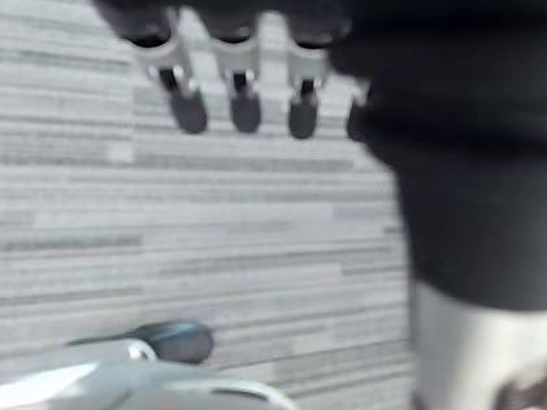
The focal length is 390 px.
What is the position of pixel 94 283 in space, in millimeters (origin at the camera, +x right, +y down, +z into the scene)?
(-257, 113, 586)

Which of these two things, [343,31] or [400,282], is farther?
[400,282]

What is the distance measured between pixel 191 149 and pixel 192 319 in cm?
27.2

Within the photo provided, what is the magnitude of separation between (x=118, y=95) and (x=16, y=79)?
5.55 inches

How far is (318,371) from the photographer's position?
0.64m

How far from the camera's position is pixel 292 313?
0.65 m

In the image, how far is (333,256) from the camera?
0.68 m

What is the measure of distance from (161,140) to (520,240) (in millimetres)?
638

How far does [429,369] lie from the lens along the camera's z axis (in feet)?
0.34

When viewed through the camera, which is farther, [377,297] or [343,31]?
[377,297]

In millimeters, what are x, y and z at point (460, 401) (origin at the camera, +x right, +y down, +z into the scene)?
(53, 55, 107)

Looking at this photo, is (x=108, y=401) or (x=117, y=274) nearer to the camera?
(x=108, y=401)

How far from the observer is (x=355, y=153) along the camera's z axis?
2.404 feet

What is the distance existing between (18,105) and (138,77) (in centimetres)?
17.5

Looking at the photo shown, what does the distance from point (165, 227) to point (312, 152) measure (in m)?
0.28

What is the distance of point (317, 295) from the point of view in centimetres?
66.4

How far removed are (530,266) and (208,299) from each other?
587 millimetres

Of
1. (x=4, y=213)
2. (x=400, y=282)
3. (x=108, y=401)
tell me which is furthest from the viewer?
(x=400, y=282)

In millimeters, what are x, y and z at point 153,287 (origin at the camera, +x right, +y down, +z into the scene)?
(-178, 123, 603)

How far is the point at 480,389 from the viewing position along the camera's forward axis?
0.327ft

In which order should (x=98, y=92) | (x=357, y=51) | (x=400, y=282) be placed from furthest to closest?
(x=400, y=282) > (x=98, y=92) > (x=357, y=51)

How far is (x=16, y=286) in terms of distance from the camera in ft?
1.85

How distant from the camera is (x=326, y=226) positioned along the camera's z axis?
69.1cm
